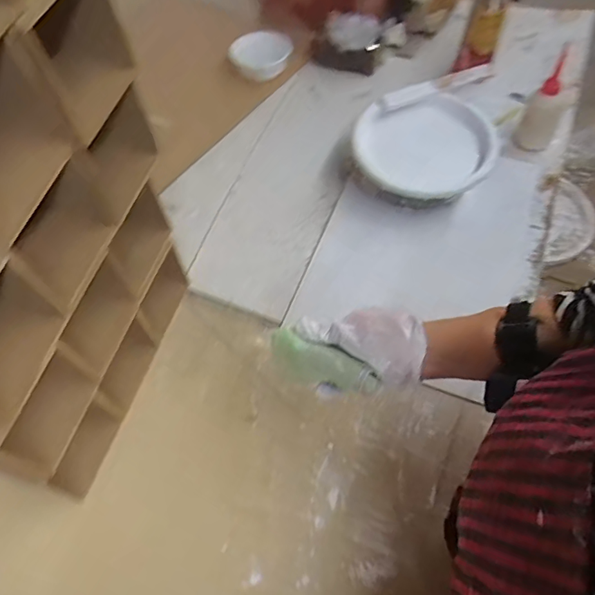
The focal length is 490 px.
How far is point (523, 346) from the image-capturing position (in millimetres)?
458

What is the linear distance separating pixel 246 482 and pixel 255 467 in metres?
0.02

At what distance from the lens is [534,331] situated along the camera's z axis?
0.45 meters

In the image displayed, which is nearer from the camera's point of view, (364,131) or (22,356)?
(22,356)

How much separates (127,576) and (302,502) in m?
0.22

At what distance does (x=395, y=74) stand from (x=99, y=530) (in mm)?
996

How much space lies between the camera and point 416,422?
637mm

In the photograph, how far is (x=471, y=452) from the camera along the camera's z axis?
2.064 feet

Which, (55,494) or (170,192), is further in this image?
(170,192)

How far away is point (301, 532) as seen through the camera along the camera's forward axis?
1.910 ft

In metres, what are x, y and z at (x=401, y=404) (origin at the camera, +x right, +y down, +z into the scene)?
(0.140, 0.143, 0.653)

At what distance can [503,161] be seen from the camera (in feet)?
2.56

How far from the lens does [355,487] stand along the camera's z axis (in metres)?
0.60

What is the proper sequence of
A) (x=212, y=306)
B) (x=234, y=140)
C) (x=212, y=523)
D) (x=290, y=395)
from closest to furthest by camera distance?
(x=212, y=523)
(x=290, y=395)
(x=212, y=306)
(x=234, y=140)

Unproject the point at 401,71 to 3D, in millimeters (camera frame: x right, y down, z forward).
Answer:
(223, -486, 1041)

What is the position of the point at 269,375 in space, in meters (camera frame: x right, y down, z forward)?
(-0.039, 0.109, 0.674)

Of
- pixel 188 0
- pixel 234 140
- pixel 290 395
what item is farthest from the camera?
pixel 188 0

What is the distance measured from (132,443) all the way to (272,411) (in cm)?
18.4

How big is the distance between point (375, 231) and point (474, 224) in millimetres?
159

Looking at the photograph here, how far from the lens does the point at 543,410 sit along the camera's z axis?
0.32 meters

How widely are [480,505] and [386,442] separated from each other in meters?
0.28

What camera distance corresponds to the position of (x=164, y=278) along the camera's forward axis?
681 mm

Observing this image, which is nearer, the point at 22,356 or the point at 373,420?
the point at 22,356
